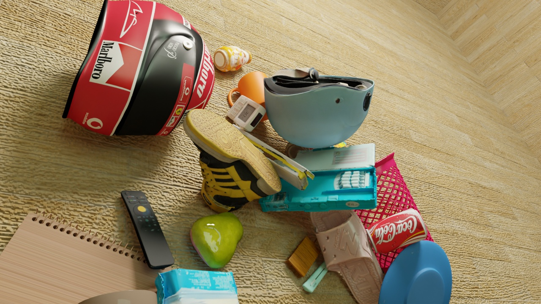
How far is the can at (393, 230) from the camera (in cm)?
76.8
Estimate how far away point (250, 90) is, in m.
0.901
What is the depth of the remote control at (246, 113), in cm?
84.4
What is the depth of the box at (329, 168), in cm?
80.4
